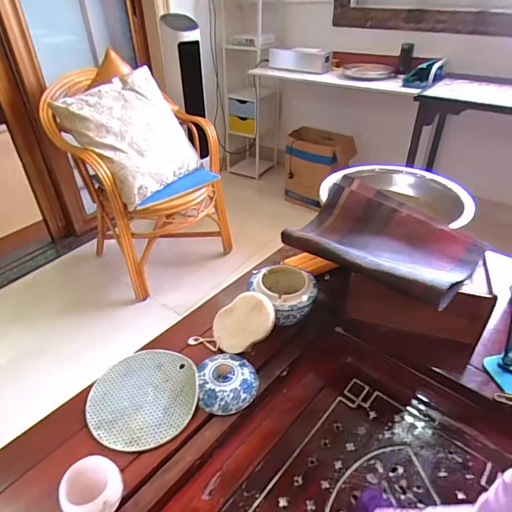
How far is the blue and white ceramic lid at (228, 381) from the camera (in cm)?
58.0
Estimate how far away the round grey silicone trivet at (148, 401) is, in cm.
57.7
